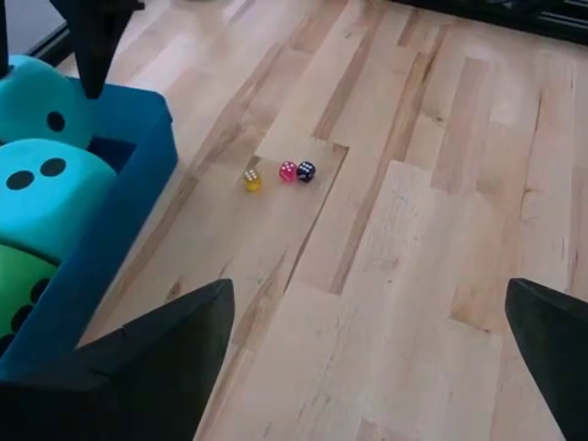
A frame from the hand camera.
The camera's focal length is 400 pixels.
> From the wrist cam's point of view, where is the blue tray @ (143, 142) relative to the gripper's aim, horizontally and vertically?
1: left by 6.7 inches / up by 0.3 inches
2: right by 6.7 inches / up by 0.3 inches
1
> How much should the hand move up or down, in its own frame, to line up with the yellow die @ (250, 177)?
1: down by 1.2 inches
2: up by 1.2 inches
1
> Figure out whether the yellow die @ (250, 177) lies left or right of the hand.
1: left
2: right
1
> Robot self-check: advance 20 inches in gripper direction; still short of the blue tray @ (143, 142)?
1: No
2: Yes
1
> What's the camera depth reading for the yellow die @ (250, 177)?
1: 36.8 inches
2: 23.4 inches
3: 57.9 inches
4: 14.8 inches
4
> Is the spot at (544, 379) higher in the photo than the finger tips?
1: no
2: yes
1
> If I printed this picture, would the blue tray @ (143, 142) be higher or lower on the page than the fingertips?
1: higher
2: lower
1
